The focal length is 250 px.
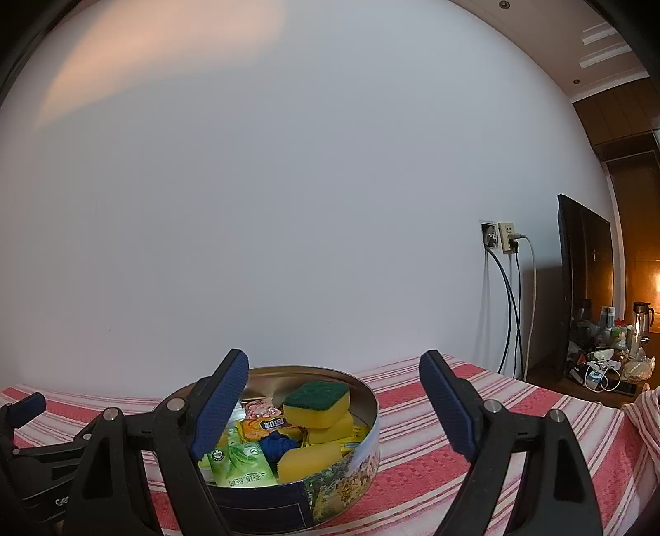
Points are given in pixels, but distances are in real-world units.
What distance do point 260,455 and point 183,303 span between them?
1.171ft

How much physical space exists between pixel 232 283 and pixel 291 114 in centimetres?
38.8

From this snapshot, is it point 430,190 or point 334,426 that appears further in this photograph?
point 430,190

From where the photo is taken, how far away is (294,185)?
48.3cm

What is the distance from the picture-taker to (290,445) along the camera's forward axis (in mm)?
221

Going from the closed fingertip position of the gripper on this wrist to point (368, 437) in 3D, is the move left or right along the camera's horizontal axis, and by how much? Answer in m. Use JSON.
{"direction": "right", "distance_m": 0.027}

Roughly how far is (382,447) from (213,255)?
425mm

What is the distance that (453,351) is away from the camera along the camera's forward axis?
1.957 ft

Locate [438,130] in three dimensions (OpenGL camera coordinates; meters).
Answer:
(0.298, 0.425, -0.581)

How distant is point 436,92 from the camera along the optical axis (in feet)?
1.92

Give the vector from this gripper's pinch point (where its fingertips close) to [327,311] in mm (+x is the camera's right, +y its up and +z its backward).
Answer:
(-12, -24, -377)

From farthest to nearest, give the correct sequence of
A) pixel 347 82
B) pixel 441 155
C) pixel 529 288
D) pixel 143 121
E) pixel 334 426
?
pixel 529 288 → pixel 441 155 → pixel 347 82 → pixel 143 121 → pixel 334 426

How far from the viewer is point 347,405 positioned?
0.827ft

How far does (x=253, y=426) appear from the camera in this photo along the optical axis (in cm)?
26.0

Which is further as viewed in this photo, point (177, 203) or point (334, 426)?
point (177, 203)

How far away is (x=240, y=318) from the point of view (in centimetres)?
46.2

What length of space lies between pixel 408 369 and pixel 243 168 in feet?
1.69

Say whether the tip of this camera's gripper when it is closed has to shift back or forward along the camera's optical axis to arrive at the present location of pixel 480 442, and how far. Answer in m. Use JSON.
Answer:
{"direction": "back", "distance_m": 0.075}

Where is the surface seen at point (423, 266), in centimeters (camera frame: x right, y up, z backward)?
(21.2, 3.3, -56.5)

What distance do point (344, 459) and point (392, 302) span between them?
1.381ft

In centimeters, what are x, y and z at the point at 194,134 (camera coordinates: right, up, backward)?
(-29.6, 31.4, -42.1)

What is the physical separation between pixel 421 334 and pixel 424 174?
0.39m

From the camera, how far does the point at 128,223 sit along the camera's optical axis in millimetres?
396

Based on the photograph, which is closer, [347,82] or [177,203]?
[177,203]

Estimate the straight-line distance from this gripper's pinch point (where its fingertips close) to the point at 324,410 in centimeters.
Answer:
12.5

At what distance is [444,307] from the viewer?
22.96 inches

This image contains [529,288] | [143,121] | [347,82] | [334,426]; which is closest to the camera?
[334,426]
